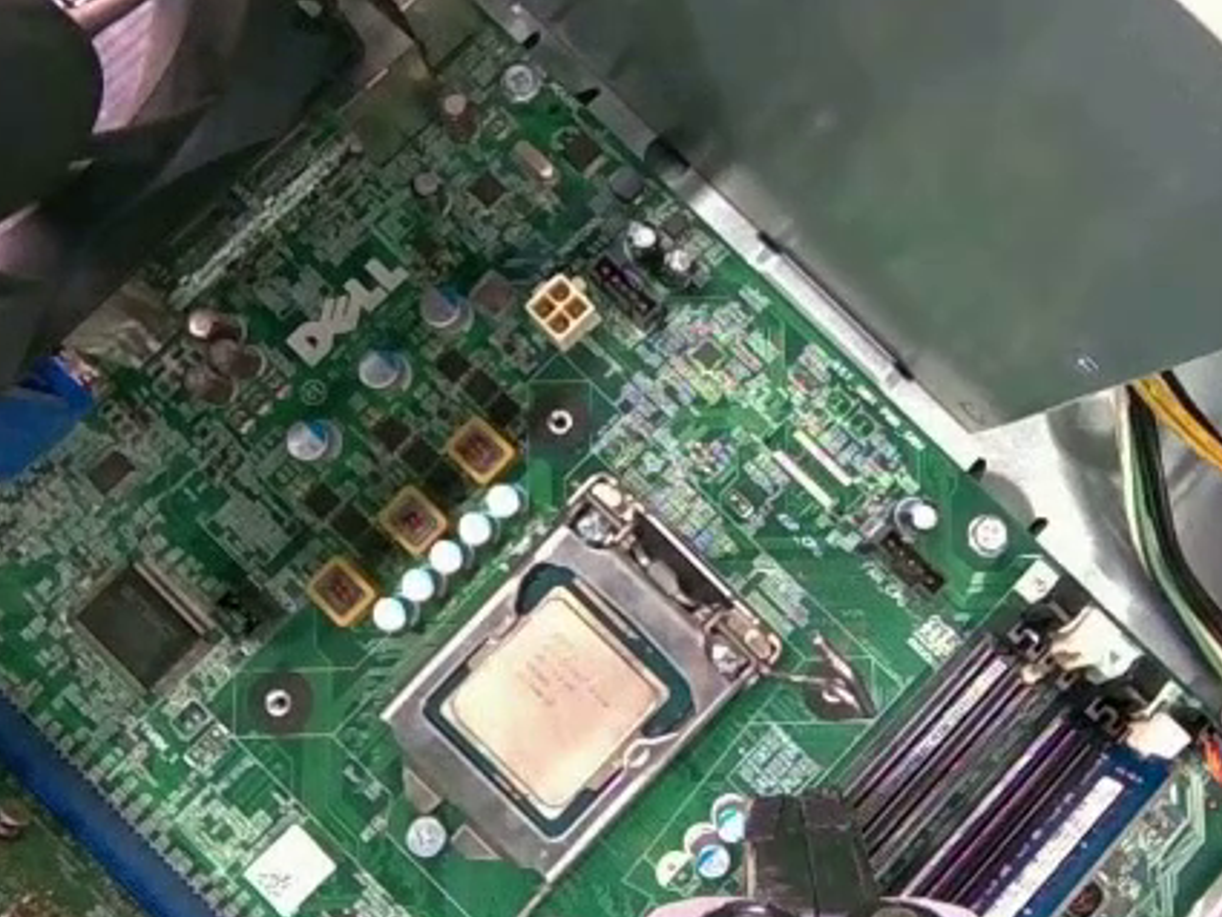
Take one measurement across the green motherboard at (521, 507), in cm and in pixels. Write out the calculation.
True size ≈ 15.8 cm
Endpoints: (165, 857), (758, 276)
Size in pixels = √((758 - 165)² + (857 - 276)²) = 830 px
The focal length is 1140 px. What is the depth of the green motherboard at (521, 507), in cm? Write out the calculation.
Depth = focal length · true size / size in pixels = 1140 · 15.8 / 830 = 21.7 cm
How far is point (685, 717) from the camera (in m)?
0.214
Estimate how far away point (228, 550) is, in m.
0.218
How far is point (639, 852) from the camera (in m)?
0.216
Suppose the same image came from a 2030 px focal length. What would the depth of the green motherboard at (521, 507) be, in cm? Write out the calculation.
Depth = focal length · true size / size in pixels = 2030 · 15.8 / 830 = 38.6 cm
